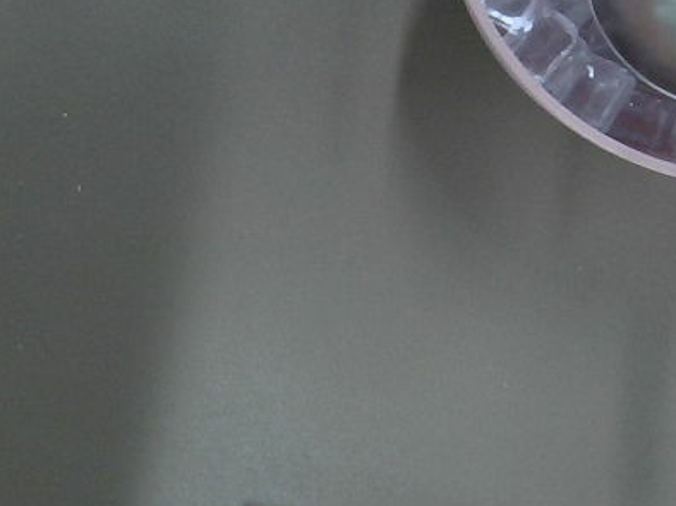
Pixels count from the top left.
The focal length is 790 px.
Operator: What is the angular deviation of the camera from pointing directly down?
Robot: approx. 6 deg
